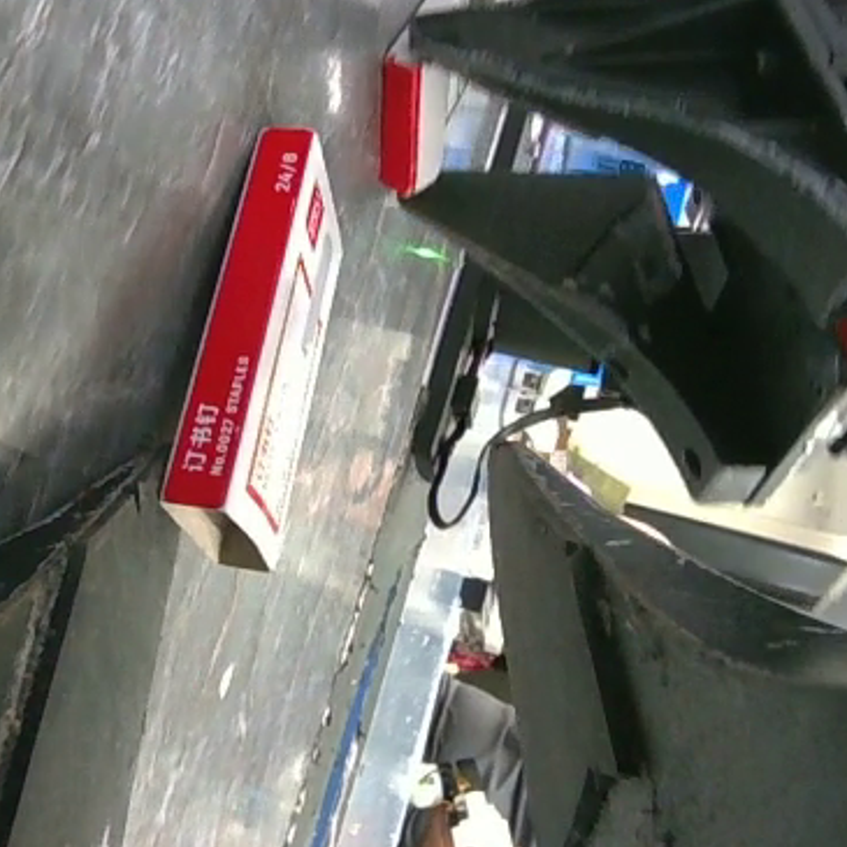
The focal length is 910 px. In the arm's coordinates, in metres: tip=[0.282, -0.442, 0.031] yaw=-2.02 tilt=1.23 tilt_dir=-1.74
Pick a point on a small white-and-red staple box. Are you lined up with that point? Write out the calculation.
Small white-and-red staple box: at (233, 465)
Where the gripper would land if it went straight down: (181, 423)
Error right in the picture ≈ -0.023 m, after correcting for the viewing angle (in raw pixels, the point is right of the landing spot)
Error up in the picture ≈ 0.017 m, after correcting for the viewing angle (in raw pixels, the point is below the landing spot)
Picture right, in the arm's axes = (cos(yaw), sin(yaw)) = (cos(-2.02), sin(-2.02)) = (-0.434, -0.901)
Picture up, in the arm's axes = (-sin(yaw), cos(yaw)) = (0.901, -0.434)
Move = error right × picture right + error up × picture up = -0.023 × (-0.434, -0.901) + 0.017 × (0.901, -0.434) = (0.025, 0.013) m
New position = tip + move = (0.282, -0.442) + (0.025, 0.013) = (0.307, -0.429) m
Distance to move = √(0.025² + 0.013²) = 0.028 m
Lined up (within 0.02 m)? 0.028 ≥ 0.02, so no
